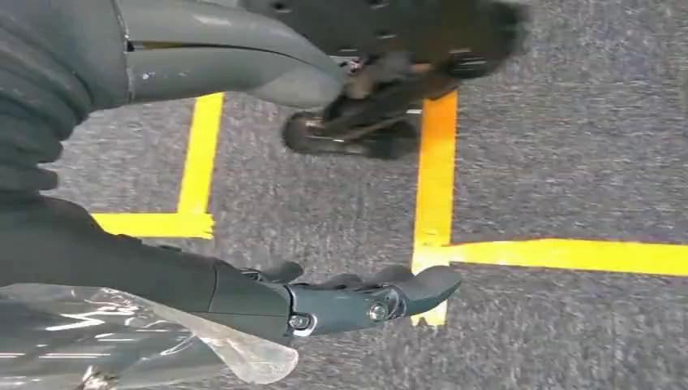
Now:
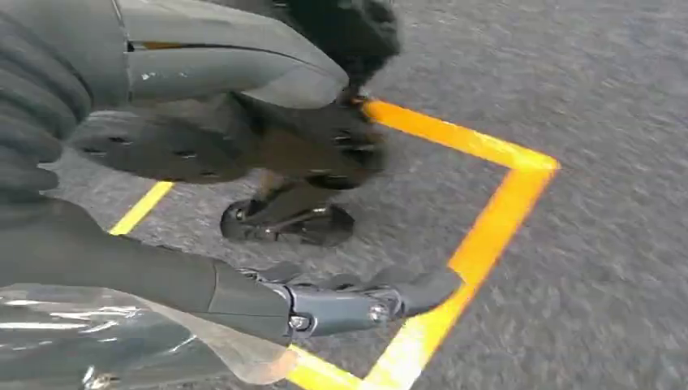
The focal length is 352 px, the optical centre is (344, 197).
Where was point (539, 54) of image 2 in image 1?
out of view
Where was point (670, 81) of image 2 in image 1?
out of view
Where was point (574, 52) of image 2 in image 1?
out of view
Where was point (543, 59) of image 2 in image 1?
out of view
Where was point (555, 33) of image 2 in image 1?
out of view
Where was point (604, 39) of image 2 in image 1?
out of view
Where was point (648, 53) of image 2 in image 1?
out of view
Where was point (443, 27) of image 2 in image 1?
out of view
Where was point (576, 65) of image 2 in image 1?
out of view
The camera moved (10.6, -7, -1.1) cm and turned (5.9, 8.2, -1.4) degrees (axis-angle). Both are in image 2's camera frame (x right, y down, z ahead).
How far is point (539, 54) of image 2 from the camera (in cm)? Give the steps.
Match in image 1: out of view, so can't triangulate
Estimated depth: about 31.0 cm
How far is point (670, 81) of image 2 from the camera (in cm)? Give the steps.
Match in image 1: out of view, so can't triangulate
Estimated depth: about 28.0 cm
